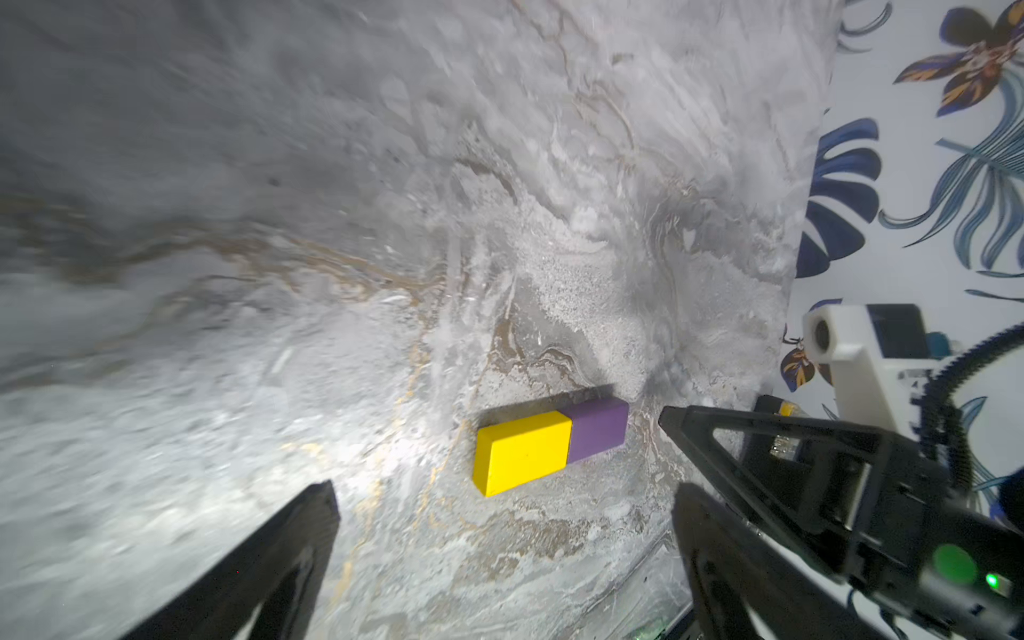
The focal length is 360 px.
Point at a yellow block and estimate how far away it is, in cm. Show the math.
Position in the image: (520, 447)
Edge pixels: (514, 420), (529, 481)
Span in pixels = sqrt((529 - 514)**2 + (481 - 420)**2) = 63 px
Actual span ~ 3.4 cm
Distance = focal length * actual span / span in pixels = 360 * 3.4 / 63 = 19.4 cm
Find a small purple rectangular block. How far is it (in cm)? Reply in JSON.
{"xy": [599, 418], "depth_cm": 23.2}
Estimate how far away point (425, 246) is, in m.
0.159
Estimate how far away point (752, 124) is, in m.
0.335
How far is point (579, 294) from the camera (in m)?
0.226
